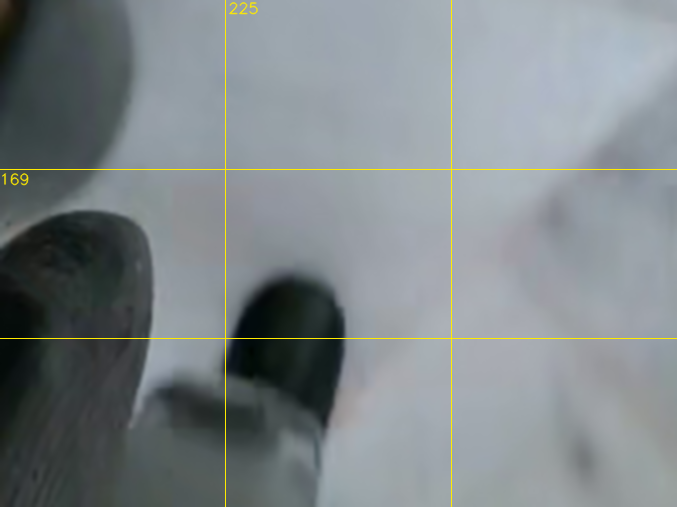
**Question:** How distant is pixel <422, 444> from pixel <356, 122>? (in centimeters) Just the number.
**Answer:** 20.6

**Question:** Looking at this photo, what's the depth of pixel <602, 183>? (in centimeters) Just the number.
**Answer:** 65.0

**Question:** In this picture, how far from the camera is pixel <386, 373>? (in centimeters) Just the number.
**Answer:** 65.6

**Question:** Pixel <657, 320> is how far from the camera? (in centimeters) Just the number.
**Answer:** 65.3

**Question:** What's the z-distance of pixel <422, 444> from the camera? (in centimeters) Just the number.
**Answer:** 65.8

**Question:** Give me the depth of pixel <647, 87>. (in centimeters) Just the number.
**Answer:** 64.7

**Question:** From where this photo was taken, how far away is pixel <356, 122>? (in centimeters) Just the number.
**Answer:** 65.0

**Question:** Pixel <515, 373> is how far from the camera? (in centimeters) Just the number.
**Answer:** 65.4

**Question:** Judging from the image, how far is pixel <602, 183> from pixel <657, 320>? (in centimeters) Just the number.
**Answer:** 9.2

